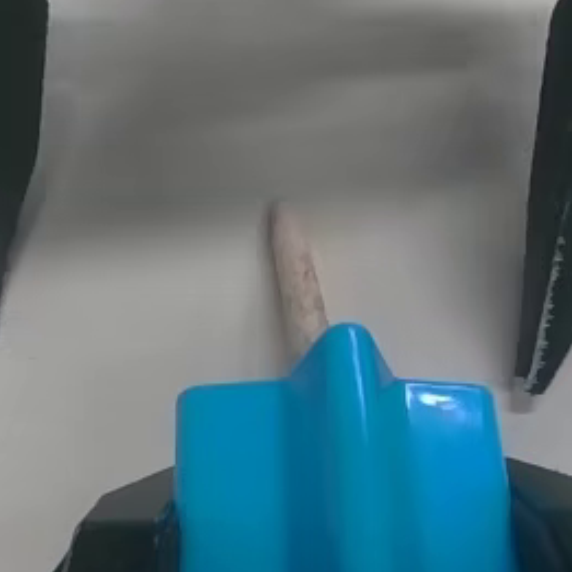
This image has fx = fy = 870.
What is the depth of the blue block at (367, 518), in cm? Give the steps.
True size ≈ 2.9 cm
Edges: (180, 525), (509, 513)
Apparent size = sqrt((509 - 180)^2 + (525 - 513)^2) = 329 px
Distance = focal length * true size / apparent size = 870 * 2.9 / 329 = 7.7 cm
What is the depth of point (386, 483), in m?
0.073
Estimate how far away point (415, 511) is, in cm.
7.4
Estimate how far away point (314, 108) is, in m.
0.143
